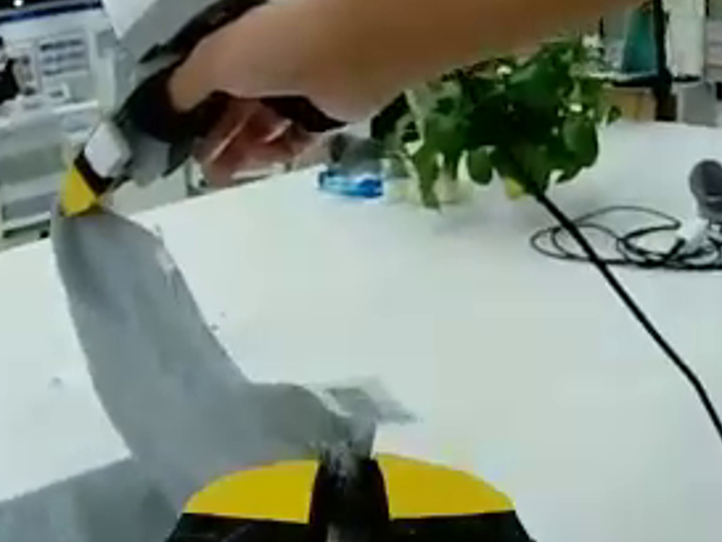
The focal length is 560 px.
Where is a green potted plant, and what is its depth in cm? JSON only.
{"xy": [522, 117], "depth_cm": 84.2}
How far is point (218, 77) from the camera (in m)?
0.267
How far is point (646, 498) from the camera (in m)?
0.335
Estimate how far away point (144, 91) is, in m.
0.286
